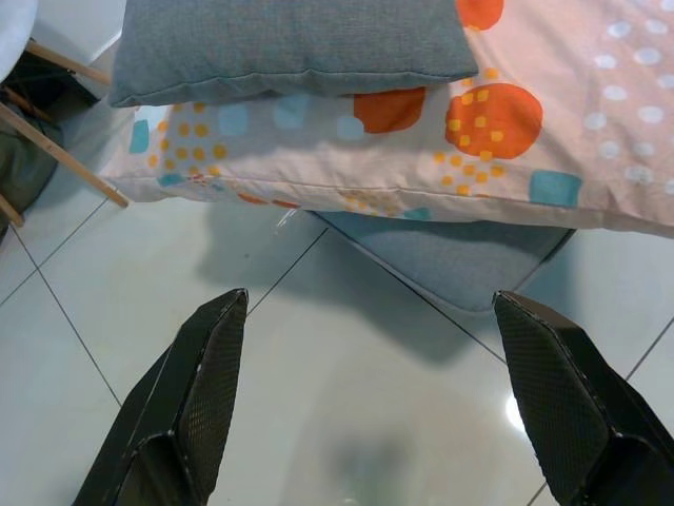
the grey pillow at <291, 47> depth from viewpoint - 12.0 in
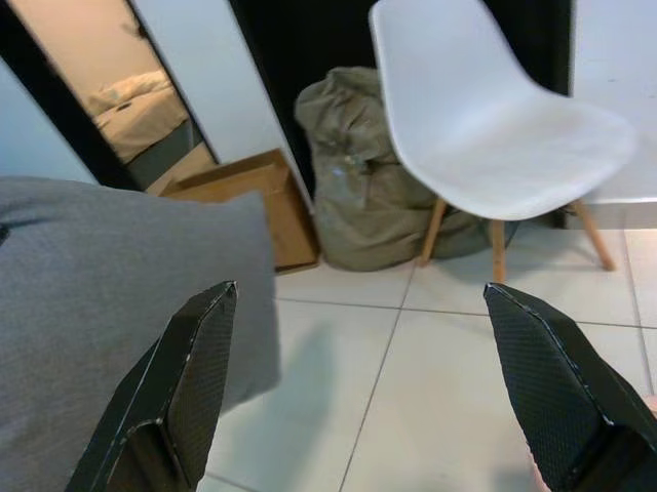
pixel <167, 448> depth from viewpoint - 2.7 in
